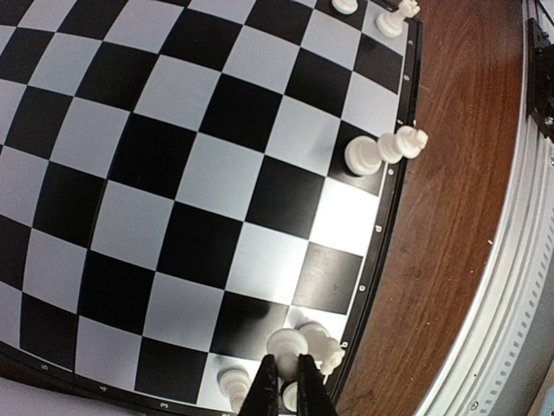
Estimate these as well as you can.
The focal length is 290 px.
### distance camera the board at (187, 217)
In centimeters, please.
12.0 centimeters.

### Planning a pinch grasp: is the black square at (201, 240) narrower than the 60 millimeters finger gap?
Yes.

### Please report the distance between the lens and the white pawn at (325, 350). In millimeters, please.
111 millimeters.

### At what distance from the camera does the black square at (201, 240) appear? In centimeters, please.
12.1 centimeters.

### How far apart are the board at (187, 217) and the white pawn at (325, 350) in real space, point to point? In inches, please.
3.2 inches.

